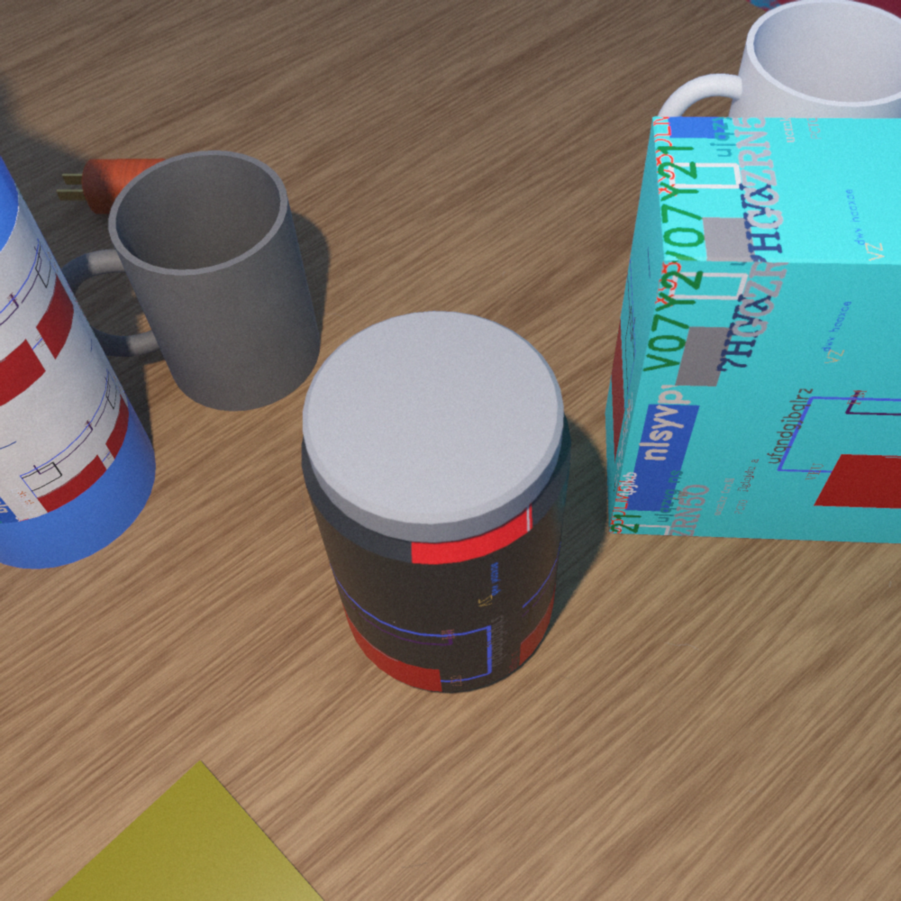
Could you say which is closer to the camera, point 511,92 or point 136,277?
point 136,277

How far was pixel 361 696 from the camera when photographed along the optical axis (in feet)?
1.255

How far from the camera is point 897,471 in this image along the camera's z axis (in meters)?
0.365

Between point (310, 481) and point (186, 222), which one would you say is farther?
point (186, 222)

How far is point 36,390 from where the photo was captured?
0.344m

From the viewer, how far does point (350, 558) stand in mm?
303

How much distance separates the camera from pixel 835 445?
353mm

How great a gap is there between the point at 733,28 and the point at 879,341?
0.389 meters

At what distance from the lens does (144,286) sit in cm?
40.1

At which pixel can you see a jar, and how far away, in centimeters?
[440, 494], 27.6 centimeters

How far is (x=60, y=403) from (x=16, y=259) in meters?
0.061

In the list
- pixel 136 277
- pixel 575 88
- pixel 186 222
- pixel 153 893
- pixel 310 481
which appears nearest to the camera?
pixel 310 481

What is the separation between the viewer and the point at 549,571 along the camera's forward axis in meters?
0.337

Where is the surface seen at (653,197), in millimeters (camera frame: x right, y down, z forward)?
(64, -80, 309)

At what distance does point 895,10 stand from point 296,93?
178.1 cm

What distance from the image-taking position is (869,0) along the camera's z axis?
76.90 inches

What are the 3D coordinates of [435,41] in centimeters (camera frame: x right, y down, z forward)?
(-0.9, -25.9, 61.8)

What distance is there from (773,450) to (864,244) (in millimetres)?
98
